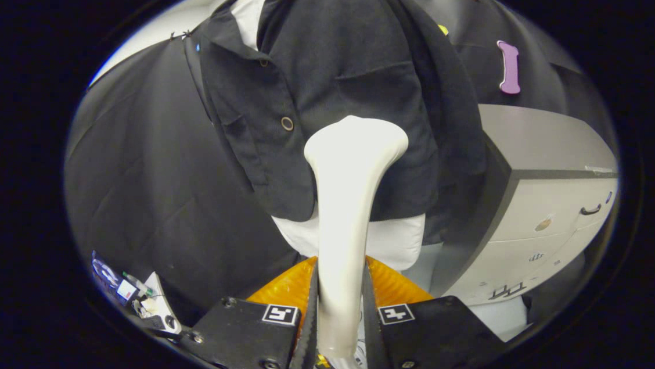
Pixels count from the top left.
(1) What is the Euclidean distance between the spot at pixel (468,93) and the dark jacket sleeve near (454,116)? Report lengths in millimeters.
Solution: 45 mm
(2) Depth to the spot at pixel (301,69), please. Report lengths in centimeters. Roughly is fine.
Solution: 20 cm
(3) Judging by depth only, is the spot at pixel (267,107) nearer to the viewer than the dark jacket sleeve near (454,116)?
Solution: no
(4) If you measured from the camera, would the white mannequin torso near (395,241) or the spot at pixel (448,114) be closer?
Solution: the spot at pixel (448,114)
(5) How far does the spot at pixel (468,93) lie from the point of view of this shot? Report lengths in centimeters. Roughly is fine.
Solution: 15 cm
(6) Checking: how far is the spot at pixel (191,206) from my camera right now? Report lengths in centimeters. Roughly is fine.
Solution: 79 cm
